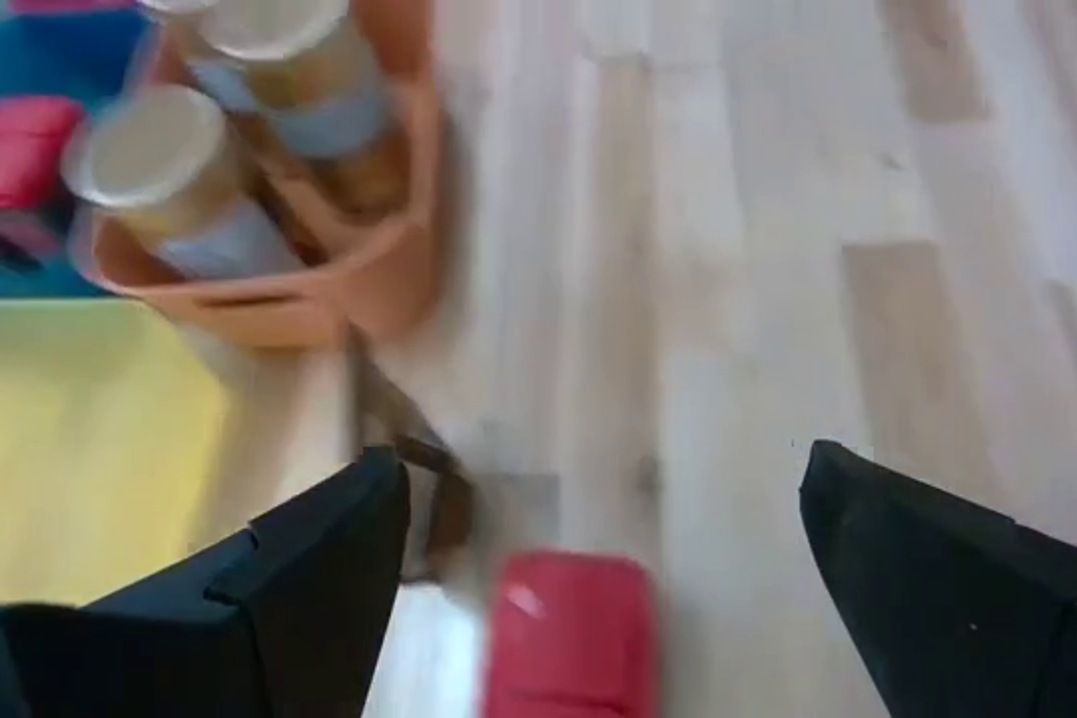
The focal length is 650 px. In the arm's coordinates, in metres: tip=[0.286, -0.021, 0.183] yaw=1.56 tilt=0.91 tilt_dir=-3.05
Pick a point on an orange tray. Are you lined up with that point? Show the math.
Orange tray: pixel (371, 290)
Spot straight below the gripper: (622, 597)
Gap right in the image ≈ -0.100 m
Gap up in the image ≈ 0.134 m
Image right, in the arm's axes = (cos(yaw), sin(yaw)) = (cos(1.56), sin(1.56)) = (0.011, 1.000)
Image up, in the arm's axes = (-sin(yaw), cos(yaw)) = (-1.000, 0.011)
Move = gap right * image right + gap up * image up = -0.100 * (0.011, 1.000) + 0.134 * (-1.000, 0.011) = (-0.135, -0.099) m
Target = tip + move = (0.286, -0.021) + (-0.135, -0.099) = (0.151, -0.120) m
Length of the move = sqrt((-0.135)^2 + (-0.099)^2) = 0.167 m
Lined up (within 0.02 m)? 0.167 >= 0.02, so no
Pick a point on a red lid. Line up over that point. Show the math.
Red lid: pixel (0, 176)
Spot straight below the gripper: (622, 597)
Gap right in the image ≈ -0.275 m
Gap up in the image ≈ 0.190 m
Image right, in the arm's axes = (cos(yaw), sin(yaw)) = (cos(1.56), sin(1.56)) = (0.011, 1.000)
Image up, in the arm's axes = (-sin(yaw), cos(yaw)) = (-1.000, 0.011)
Move = gap right * image right + gap up * image up = -0.275 * (0.011, 1.000) + 0.190 * (-1.000, 0.011) = (-0.193, -0.273) m
Target = tip + move = (0.286, -0.021) + (-0.193, -0.273) = (0.093, -0.294) m
Length of the move = sqrt((-0.193)^2 + (-0.273)^2) = 0.334 m
Already lined up (within 0.02 m)? 0.334 >= 0.02, so no
